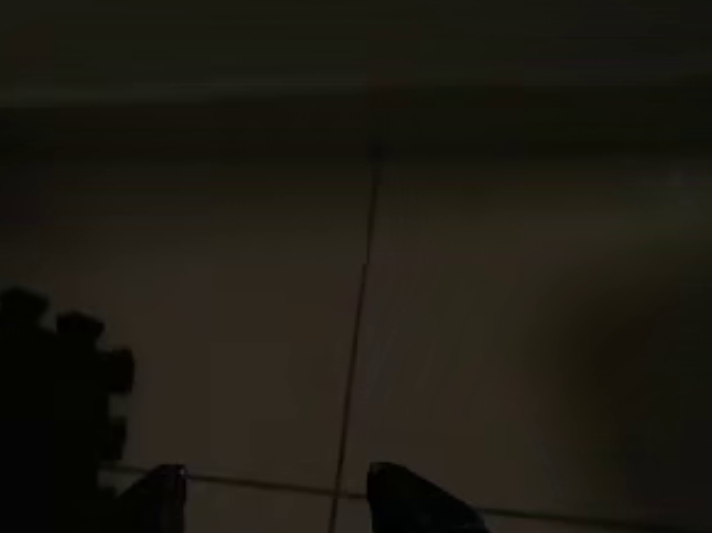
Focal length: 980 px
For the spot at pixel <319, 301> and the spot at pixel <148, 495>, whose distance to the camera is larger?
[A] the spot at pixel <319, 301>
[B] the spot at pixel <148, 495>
[A]
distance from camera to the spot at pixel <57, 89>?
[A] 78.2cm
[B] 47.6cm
[A]
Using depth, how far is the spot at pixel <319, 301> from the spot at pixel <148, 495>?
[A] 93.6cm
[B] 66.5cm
[B]
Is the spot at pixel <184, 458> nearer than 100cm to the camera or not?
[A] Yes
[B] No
[A]
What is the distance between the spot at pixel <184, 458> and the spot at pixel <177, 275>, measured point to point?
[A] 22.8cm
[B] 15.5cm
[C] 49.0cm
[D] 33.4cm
[B]
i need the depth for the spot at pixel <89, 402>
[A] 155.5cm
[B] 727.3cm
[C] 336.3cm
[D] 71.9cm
[D]
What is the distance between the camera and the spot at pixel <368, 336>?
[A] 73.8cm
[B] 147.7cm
[A]
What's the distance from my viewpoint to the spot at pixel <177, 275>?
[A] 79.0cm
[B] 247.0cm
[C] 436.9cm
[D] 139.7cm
[A]
